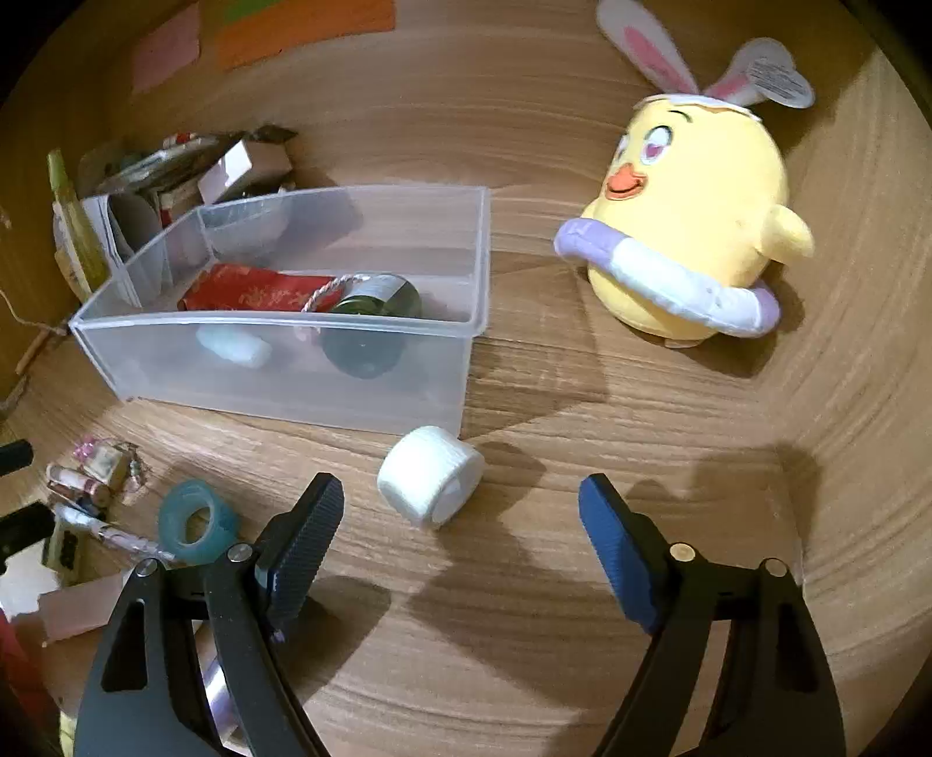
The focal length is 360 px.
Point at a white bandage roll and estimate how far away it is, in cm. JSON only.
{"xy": [431, 471], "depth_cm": 12.2}
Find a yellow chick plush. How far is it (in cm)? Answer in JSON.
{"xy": [694, 182], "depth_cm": 13.9}
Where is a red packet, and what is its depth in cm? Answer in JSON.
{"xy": [225, 287], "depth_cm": 22.4}
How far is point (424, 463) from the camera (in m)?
0.124
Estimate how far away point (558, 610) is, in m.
0.120
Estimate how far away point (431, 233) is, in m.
0.248
